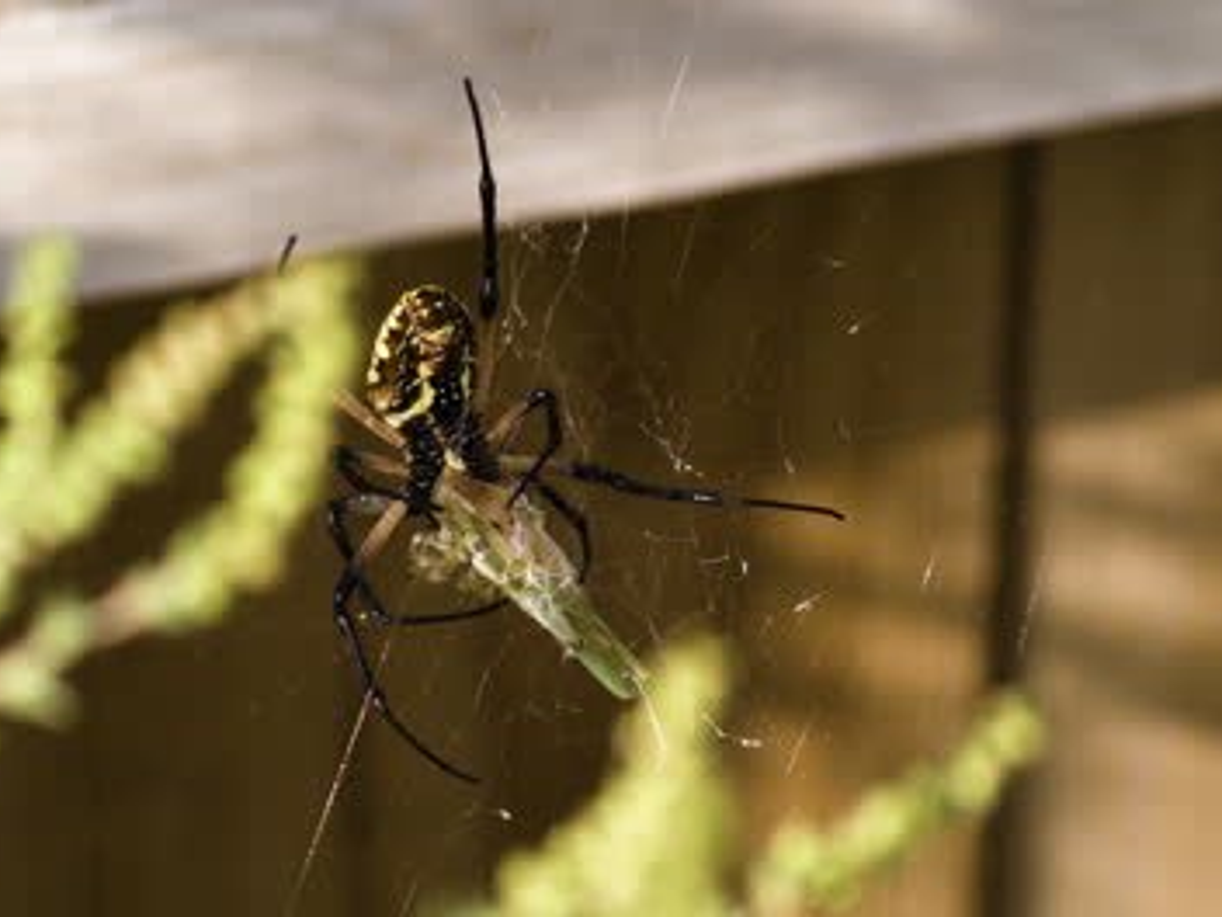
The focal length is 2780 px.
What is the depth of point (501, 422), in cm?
29.5
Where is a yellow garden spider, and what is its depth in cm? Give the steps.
Pixel: (473, 477)
Edges: (466, 81), (466, 776)
Span in the image = 776 - 81 = 695 px
Physical span ≈ 7.2 cm
Depth = focal length · physical span / span in the image = 2780 · 7.2 / 695 = 28.8 cm
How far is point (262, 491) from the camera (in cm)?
25.3
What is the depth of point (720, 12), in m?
0.30
